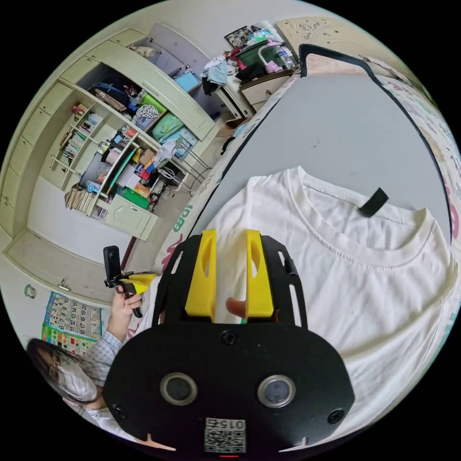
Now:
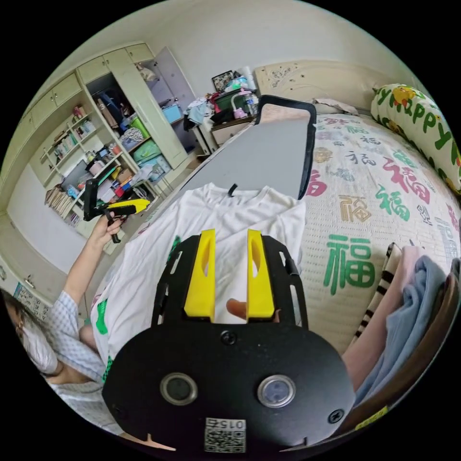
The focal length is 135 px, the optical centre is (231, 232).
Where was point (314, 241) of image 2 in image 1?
out of view
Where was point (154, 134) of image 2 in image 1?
[171, 106]
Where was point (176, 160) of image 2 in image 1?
[203, 130]
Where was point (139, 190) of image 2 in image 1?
[164, 171]
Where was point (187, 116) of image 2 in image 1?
[205, 78]
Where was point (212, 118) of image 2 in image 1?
[237, 76]
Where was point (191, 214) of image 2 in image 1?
hidden
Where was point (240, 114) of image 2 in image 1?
[273, 67]
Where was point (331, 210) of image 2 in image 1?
out of view
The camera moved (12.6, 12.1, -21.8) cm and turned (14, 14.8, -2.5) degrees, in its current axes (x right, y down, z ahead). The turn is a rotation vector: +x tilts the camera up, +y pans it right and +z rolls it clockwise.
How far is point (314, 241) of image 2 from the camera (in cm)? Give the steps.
Match in image 1: out of view, so can't triangulate
Depth ≈ 23.4 cm
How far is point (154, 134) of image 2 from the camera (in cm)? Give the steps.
Match in image 1: (171, 106)
Lens distortion: too large to triangulate
Depth ≈ 159.4 cm
